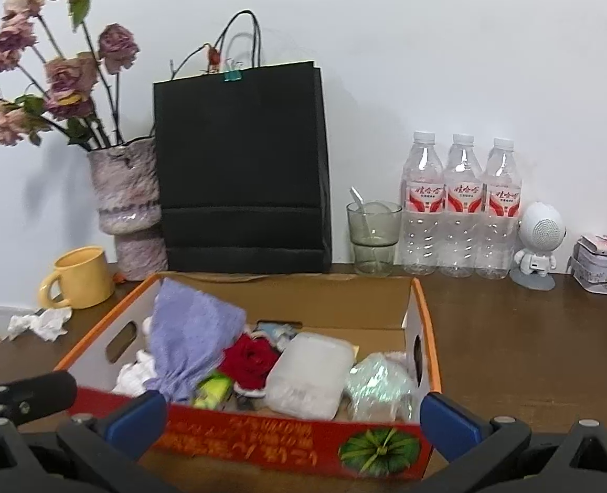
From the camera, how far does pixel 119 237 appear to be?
62.4cm

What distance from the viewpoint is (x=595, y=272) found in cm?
51.5

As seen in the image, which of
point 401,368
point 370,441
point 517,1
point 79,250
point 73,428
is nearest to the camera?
point 73,428

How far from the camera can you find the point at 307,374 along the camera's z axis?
0.323 m

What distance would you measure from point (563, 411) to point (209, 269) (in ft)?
1.715

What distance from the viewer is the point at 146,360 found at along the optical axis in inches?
14.56

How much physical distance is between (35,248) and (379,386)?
35.68 inches

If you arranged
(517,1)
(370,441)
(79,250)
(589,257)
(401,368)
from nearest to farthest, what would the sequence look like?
(370,441) → (401,368) → (517,1) → (589,257) → (79,250)

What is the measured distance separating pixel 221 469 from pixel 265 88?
1.502 feet

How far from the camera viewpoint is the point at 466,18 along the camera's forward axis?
50.2 cm

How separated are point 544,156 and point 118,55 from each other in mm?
664

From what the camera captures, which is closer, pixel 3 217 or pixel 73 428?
pixel 73 428

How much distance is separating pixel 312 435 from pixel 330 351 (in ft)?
0.376

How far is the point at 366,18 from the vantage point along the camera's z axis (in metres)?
0.535

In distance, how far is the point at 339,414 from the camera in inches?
12.02

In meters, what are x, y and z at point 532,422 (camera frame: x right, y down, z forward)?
(0.221, 0.159, 0.296)

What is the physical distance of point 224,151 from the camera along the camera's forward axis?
1.778 feet

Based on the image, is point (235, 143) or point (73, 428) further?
point (235, 143)

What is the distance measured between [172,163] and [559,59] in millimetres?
645

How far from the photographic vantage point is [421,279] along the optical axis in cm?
59.7

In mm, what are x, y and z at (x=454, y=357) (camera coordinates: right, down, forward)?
(172, 121, 406)

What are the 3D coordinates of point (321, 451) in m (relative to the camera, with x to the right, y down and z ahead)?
(0.014, 0.147, 0.253)

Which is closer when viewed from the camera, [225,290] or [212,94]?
[225,290]
